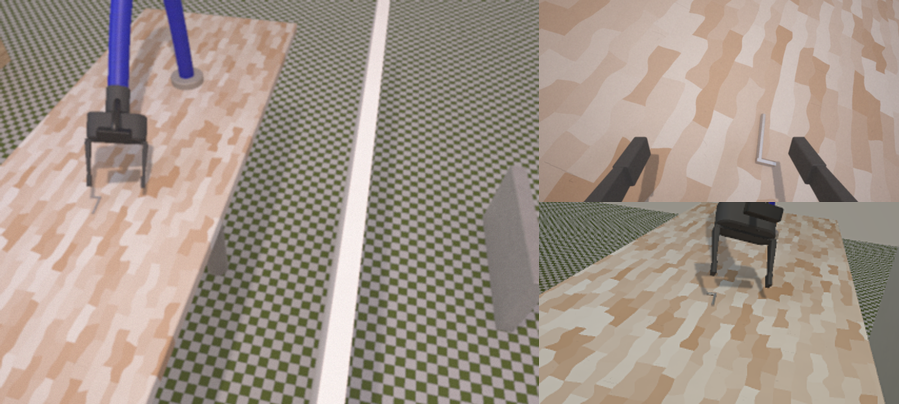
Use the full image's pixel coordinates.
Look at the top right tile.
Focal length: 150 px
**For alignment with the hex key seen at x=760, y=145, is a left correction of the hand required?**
no

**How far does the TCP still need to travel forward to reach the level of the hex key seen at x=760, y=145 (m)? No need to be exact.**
around 0.03 meters

